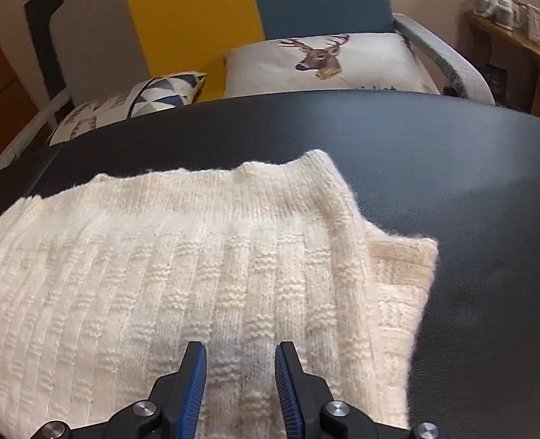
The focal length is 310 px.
Query: Can you see a deer cushion? Write 1 for yes and 0 for no.
Result: 1
